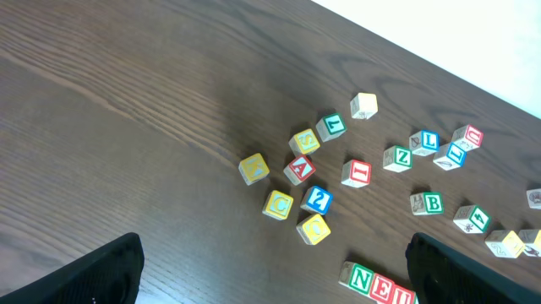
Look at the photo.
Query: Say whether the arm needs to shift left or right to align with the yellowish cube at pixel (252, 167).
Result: left
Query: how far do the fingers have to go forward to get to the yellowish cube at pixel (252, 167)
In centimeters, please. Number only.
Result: 24.6
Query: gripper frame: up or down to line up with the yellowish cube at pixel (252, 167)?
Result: down
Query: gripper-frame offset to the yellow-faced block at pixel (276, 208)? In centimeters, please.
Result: 0.6 right, 14.8 down, 21.5 forward
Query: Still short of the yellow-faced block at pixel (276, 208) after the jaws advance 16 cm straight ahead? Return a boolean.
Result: true
